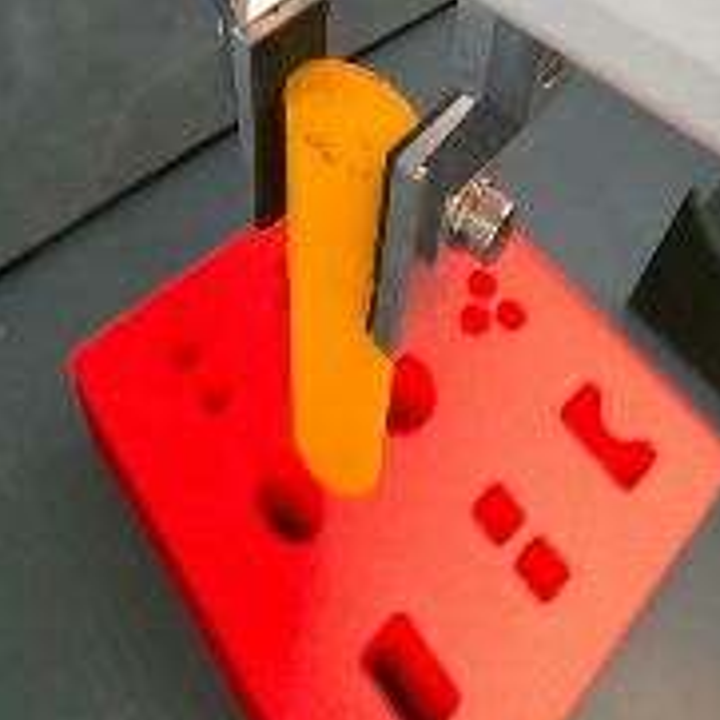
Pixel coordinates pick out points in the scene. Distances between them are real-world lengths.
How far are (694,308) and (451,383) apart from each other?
175mm

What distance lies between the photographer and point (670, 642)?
319 millimetres

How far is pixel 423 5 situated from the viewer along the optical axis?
1.738 ft

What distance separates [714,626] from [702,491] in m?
0.063

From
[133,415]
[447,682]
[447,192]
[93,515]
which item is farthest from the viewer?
[93,515]

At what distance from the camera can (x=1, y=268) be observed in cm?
36.4

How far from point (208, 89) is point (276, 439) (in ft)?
0.762

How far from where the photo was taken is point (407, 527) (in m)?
0.271

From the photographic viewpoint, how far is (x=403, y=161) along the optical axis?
11.1 centimetres

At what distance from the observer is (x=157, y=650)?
0.914 feet

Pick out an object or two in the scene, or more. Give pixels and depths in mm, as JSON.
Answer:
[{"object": "red block", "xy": [403, 542], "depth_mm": 267}]

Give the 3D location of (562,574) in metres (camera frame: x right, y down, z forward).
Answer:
(0.087, 0.070, 0.276)

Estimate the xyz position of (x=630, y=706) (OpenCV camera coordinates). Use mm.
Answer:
(127, 122, 302)

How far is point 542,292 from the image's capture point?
34.4 cm

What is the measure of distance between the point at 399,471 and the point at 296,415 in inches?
4.03

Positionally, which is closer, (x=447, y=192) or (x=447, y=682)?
(x=447, y=192)

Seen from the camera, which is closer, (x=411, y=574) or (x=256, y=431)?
(x=411, y=574)

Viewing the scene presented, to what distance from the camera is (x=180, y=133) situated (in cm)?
41.8
